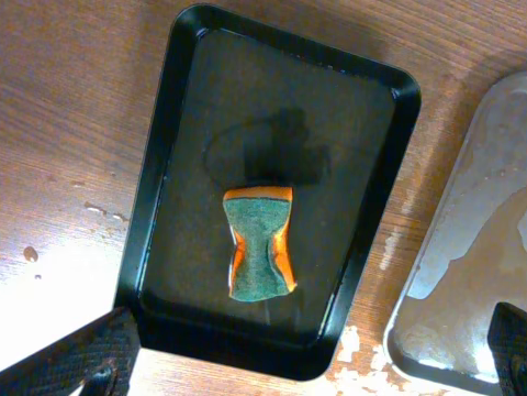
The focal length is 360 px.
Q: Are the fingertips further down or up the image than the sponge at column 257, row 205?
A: Down.
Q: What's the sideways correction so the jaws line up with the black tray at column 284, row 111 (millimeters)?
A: Left by 26 mm.
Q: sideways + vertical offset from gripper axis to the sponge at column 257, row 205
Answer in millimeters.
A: Left by 46 mm, then down by 56 mm.
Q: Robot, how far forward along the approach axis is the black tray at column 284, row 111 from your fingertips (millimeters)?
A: Approximately 231 mm.
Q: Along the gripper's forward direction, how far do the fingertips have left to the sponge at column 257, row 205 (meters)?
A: Approximately 0.179 m.
